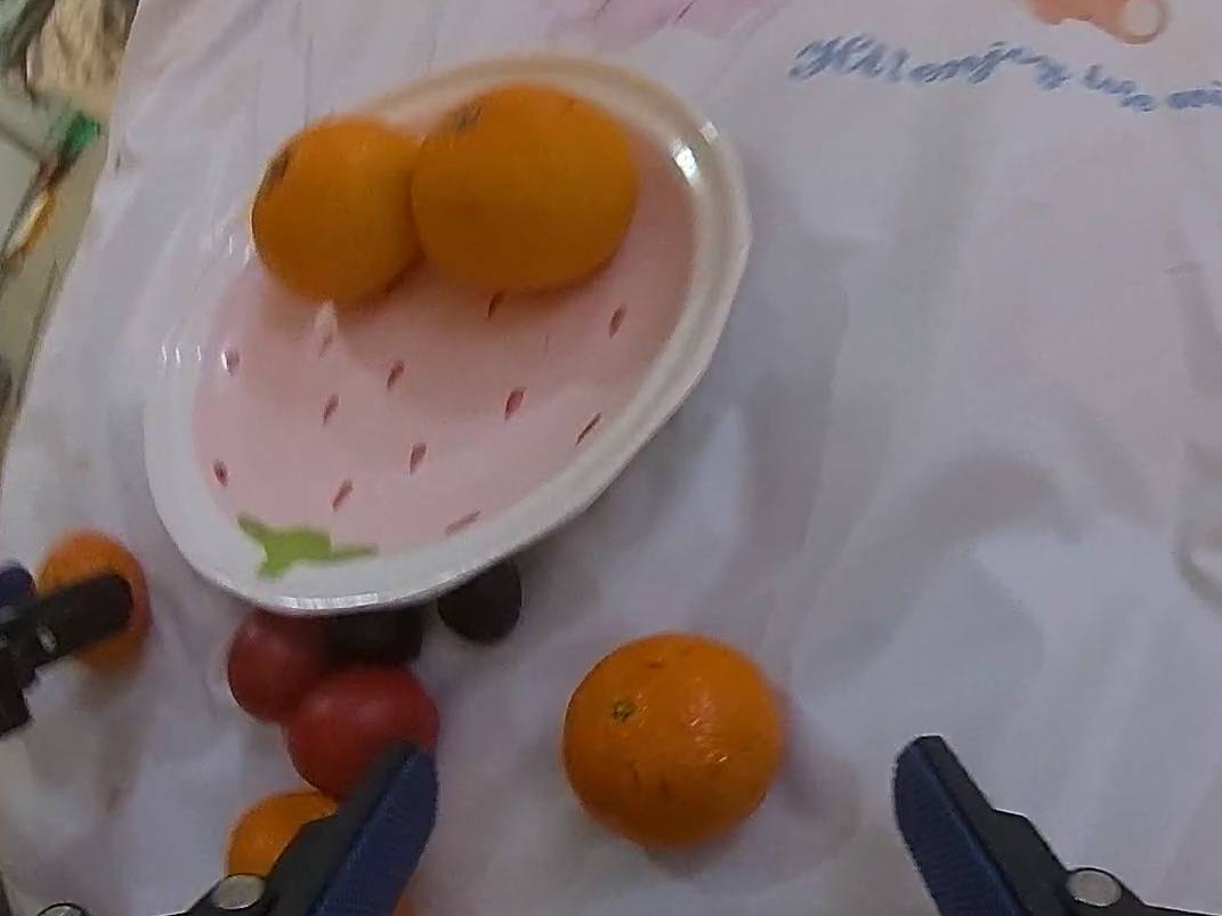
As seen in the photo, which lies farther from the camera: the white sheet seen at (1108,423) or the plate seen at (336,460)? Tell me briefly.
Probably the plate.
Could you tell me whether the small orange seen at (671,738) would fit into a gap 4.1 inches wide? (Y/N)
Y
